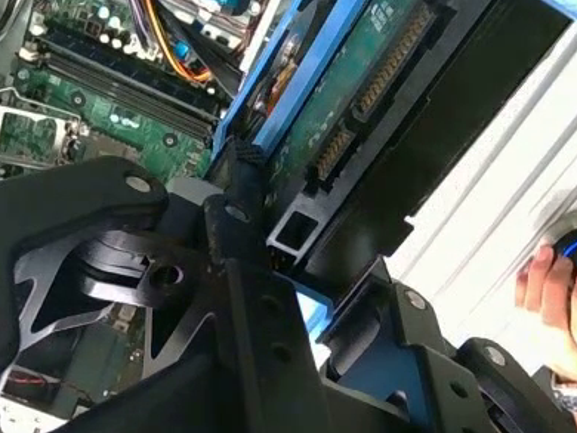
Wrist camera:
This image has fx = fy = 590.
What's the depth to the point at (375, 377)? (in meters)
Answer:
0.110 m from the camera.
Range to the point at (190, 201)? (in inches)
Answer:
4.7 in from the camera.
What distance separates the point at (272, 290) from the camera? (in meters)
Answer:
It's about 0.093 m away.
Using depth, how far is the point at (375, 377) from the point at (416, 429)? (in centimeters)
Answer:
Looks like 2.3 cm.
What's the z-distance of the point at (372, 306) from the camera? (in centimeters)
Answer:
About 12.5 cm from the camera.
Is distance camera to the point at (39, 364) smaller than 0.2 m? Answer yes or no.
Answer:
No.
